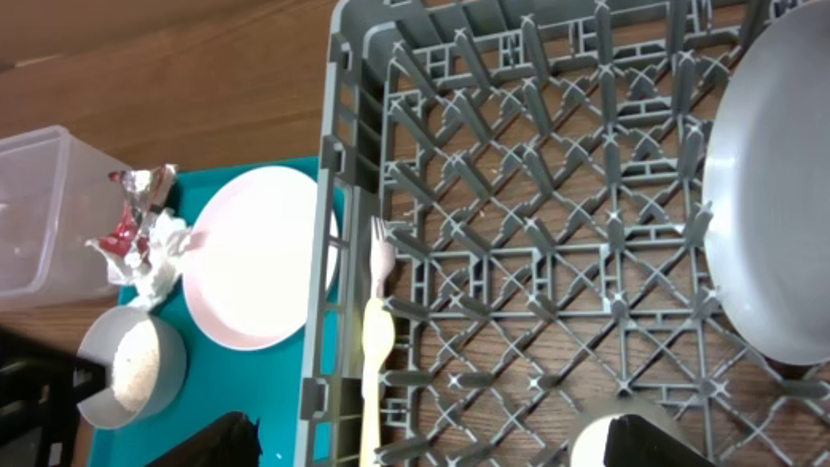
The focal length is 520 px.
The vertical direction in the image that takes the gripper toward the grey rack located at x=524, y=91 is up.
Horizontally in the image, the bowl located at x=822, y=166 is, relative to the grey rack located at x=524, y=91, to the right.
toward the bowl located at x=822, y=166, the camera-relative depth direction for the grey rack located at x=524, y=91: closer
The grey rack located at x=524, y=91 is the target; the vertical direction the bowl located at x=822, y=166 needs to travel in the image is up.
